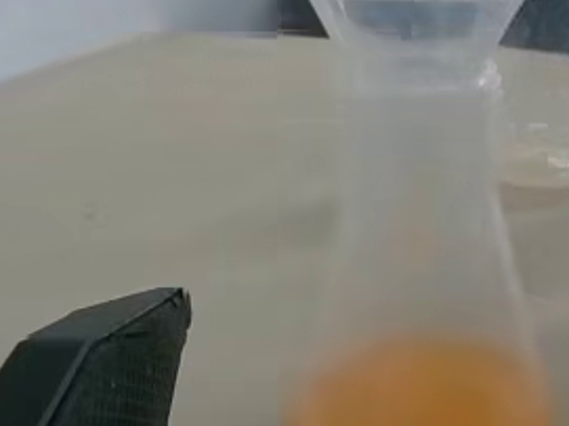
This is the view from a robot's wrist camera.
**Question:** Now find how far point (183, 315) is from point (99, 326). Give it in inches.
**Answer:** Somewhere around 0.9 in.

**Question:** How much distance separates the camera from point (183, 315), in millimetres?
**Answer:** Approximately 104 mm.

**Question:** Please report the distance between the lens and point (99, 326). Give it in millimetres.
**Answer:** Roughly 83 mm from the viewpoint.

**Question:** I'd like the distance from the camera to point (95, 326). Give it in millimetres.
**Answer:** 83 mm.

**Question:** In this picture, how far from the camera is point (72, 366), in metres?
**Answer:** Its depth is about 0.074 m.

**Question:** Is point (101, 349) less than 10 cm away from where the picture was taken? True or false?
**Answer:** True

